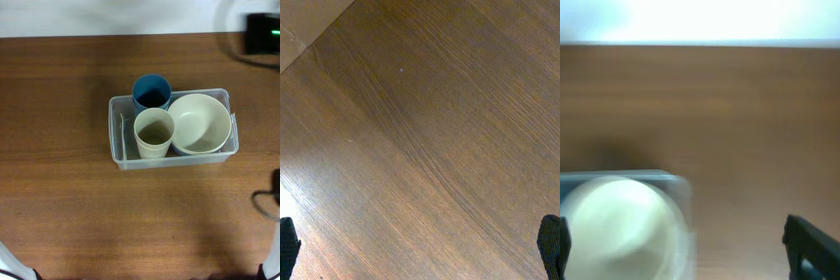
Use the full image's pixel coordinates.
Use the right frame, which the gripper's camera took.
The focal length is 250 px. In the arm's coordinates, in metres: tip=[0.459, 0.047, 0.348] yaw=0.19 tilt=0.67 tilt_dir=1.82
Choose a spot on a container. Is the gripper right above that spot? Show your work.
Container: at (677, 187)
Where the gripper would land: (680, 208)
Offset right in the picture ≈ -0.006 m
Offset up in the picture ≈ 0.036 m
Picture right, in the arm's axes = (cos(yaw), sin(yaw)) = (cos(0.19), sin(0.19)) = (0.982, 0.189)
Picture up, in the arm's axes = (-sin(yaw), cos(yaw)) = (-0.189, 0.982)
Move = offset right × picture right + offset up × picture up = -0.006 × (0.982, 0.189) + 0.036 × (-0.189, 0.982) = (-0.013, 0.034) m
New position = tip + move = (0.459, 0.047) + (-0.013, 0.034) = (0.446, 0.081) m
Distance to move = √((-0.013)² + 0.034²) = 0.036 m
Lined up (within 0.02 m)? 0.036 ≥ 0.02, so no
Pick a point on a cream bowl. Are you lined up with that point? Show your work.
Cream bowl: at (621, 225)
Where the gripper would land: (680, 208)
Offset right in the picture ≈ -0.097 m
Offset up in the picture ≈ -0.030 m
Picture right, in the arm's axes = (cos(yaw), sin(yaw)) = (cos(0.19), sin(0.19)) = (0.982, 0.189)
Picture up, in the arm's axes = (-sin(yaw), cos(yaw)) = (-0.189, 0.982)
Move = offset right × picture right + offset up × picture up = -0.097 × (0.982, 0.189) + (-0.030) × (-0.189, 0.982) = (-0.090, -0.048) m
New position = tip + move = (0.459, 0.047) + (-0.090, -0.048) = (0.369, -0.001) m
Distance to move = √((-0.090)² + (-0.048)²) = 0.102 m
Lined up (within 0.02 m)? 0.102 ≥ 0.02, so no
